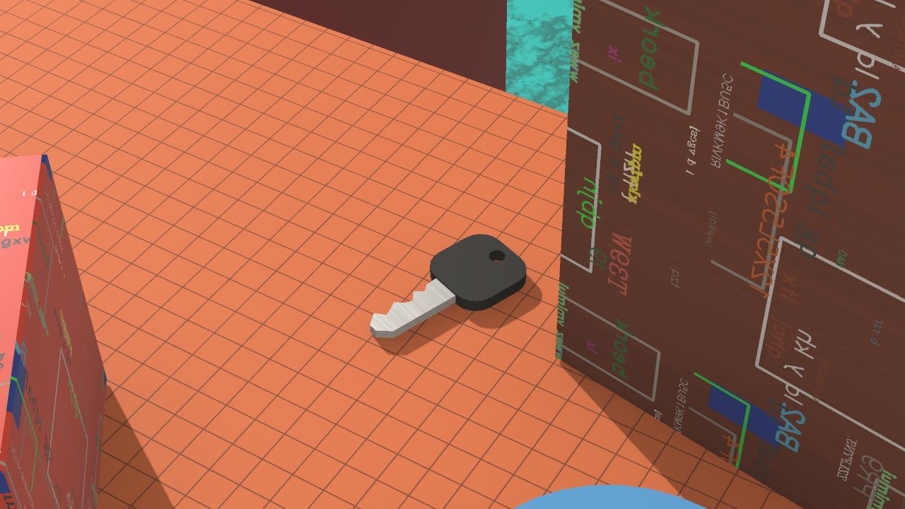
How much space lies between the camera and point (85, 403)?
0.981 ft

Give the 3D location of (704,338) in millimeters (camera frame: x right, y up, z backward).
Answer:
(50, -17, -291)

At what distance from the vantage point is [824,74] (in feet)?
0.771

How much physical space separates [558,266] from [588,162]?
0.230 ft

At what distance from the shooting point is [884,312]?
254mm

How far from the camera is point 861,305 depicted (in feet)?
0.844

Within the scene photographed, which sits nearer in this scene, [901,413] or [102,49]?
[901,413]

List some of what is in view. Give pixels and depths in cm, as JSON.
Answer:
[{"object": "key", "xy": [458, 283], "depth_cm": 34.5}]

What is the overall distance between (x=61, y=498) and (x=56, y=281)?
4.2 cm

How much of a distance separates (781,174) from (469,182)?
0.441ft

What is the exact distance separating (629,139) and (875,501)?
0.085 meters

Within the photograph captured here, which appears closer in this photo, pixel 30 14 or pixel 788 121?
pixel 788 121

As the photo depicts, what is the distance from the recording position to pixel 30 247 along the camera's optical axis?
26.3 cm

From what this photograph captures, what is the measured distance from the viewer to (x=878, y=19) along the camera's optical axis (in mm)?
222

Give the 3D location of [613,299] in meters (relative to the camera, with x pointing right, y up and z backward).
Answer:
(0.034, -0.009, -0.305)

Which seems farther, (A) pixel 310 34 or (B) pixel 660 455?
(A) pixel 310 34

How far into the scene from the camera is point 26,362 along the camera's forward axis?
0.816 feet

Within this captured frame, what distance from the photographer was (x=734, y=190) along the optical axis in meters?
0.263
